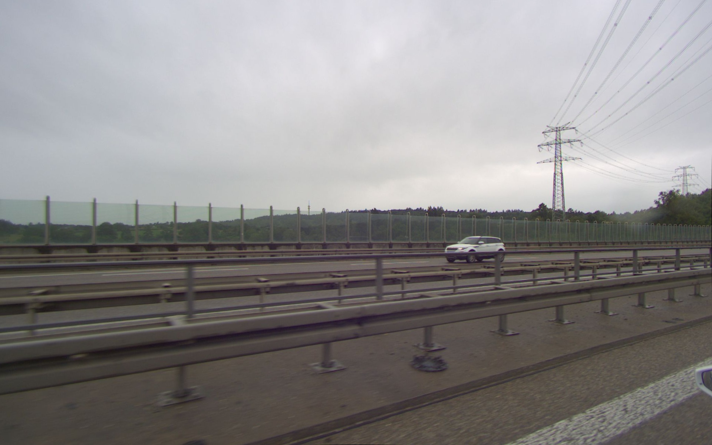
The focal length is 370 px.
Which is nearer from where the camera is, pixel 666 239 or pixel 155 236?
pixel 155 236

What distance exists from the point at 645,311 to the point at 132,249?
2321cm

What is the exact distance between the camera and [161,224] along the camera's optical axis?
2185 cm

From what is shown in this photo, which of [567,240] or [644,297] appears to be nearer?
[644,297]

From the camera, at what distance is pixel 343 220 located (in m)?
28.3

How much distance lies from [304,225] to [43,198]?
1466 cm

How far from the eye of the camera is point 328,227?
1091 inches

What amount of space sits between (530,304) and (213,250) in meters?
20.5

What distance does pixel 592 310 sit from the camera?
20.6ft

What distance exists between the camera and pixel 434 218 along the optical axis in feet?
108

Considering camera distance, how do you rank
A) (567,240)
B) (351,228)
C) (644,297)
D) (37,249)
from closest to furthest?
(644,297) < (37,249) < (351,228) < (567,240)

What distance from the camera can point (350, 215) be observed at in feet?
93.4

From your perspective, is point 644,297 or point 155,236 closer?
point 644,297

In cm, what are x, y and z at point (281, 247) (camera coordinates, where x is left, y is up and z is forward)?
(540, -150, 2552)

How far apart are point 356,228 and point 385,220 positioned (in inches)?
117

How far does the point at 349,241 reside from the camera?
28.3 meters

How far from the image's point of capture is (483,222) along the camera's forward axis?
3644 centimetres

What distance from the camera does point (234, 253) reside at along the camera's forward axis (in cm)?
2276

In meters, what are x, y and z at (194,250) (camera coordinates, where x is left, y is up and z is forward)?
(9.71, -1.45, 21.53)

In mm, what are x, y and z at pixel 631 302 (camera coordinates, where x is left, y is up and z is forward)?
(-5417, -1464, 7258)

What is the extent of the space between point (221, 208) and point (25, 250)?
982cm

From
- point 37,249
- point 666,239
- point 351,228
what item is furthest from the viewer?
point 666,239

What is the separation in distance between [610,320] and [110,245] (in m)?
23.2
